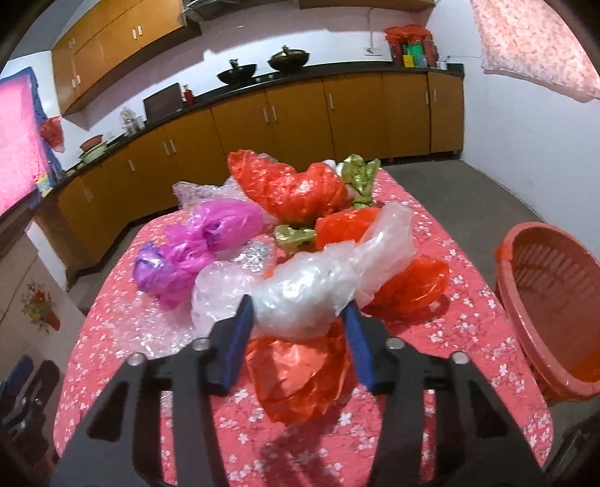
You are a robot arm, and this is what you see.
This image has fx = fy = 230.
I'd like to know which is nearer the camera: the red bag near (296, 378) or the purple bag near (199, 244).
the red bag
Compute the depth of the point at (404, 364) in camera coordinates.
approx. 6 cm
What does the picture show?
A two-fingered gripper is at a clear plastic bag above a table with a red floral cloth and a pile of colorful plastic bags, in a kitchen with brown cabinets and an orange-red basket to the right.
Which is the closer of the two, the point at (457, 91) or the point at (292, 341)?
the point at (292, 341)
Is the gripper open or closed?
Partly open, around a clear bag
